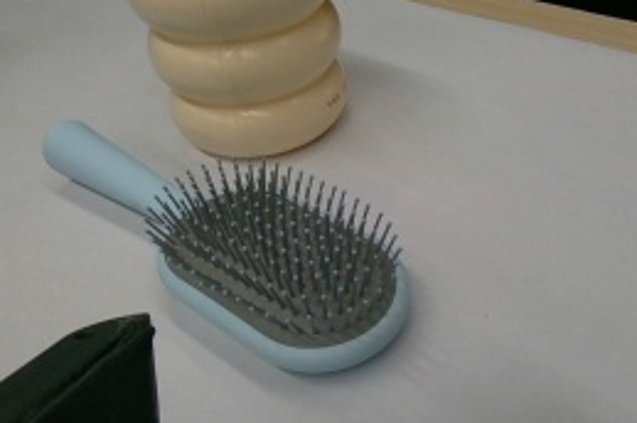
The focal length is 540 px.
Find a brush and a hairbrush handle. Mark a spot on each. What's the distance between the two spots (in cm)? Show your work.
Brush: pixel (279, 254), depth ≈ 21.5 cm
Hairbrush handle: pixel (87, 158), depth ≈ 27.1 cm
Difference in the image plane ≈ 11.9 cm
Depth difference = 27.1 - 21.5 = 5.6 cm
Straight-line distance = √(difference in the image plane² + depth difference²) = √(11.9² + 5.6²) = 13.2 cm
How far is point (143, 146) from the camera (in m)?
0.320
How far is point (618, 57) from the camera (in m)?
0.343
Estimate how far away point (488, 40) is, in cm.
37.1
